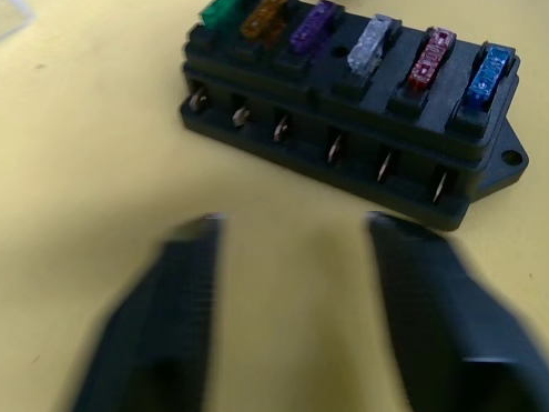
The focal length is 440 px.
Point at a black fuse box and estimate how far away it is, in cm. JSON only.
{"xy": [409, 148], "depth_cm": 11.0}
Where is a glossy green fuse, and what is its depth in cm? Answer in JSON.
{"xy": [224, 12], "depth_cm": 12.8}
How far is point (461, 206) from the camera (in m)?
0.111
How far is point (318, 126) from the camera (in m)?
0.121
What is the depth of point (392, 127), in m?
0.111
